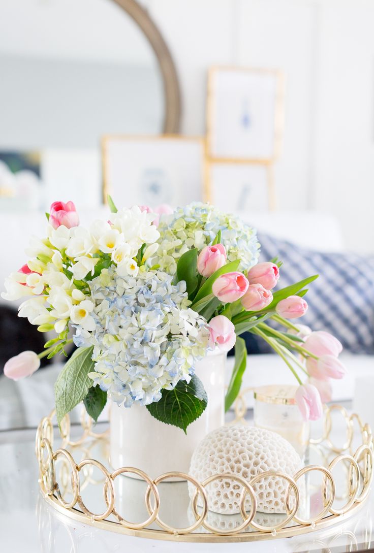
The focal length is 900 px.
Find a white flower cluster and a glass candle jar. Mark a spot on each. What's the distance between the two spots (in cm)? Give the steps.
White flower cluster: pixel (142, 335), depth ≈ 99.2 cm
Glass candle jar: pixel (281, 415), depth ≈ 120.7 cm
Gap across the image ≈ 21.5 cm
Depth gap = 120.7 - 99.2 = 21.5 cm
Straight-line distance = √(gap across the image² + depth gap²) = √(21.5² + 21.5²) = 30.4 cm
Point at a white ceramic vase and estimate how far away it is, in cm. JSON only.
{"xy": [167, 438], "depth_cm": 111.2}
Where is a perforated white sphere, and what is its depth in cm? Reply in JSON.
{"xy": [245, 464], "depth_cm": 105.1}
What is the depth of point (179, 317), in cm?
100.4
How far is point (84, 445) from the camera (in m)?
1.309
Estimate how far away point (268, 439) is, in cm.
108.0
